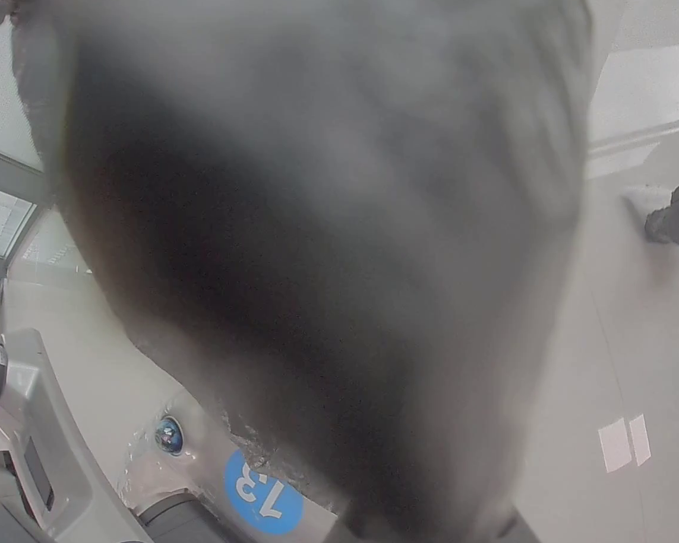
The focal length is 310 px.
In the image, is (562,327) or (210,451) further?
(562,327)

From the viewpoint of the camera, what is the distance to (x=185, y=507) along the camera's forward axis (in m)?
0.30

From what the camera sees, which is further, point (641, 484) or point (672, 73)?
point (672, 73)

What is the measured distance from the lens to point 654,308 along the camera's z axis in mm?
313

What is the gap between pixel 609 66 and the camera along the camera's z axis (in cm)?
38.9

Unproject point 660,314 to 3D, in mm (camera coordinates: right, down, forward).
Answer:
(487, 74, 307)

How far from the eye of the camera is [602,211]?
1.234 ft

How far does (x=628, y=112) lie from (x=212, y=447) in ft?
2.76

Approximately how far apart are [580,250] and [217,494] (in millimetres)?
605

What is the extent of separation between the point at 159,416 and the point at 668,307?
2.452 ft

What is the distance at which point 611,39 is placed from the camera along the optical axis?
390mm

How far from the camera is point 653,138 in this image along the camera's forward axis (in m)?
0.34

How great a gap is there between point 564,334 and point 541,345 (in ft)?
0.13

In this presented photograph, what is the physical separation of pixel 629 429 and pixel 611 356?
5.01 inches

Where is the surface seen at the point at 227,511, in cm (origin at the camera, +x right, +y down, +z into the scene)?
(-14.2, 26.6, 30.0)

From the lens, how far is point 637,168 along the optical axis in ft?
1.15

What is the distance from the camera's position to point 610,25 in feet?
1.28

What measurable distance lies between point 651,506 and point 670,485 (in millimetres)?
49

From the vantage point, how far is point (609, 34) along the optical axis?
39.2 centimetres

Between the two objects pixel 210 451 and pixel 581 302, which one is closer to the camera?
pixel 210 451

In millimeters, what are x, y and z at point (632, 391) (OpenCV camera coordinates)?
(430, 195, 311)
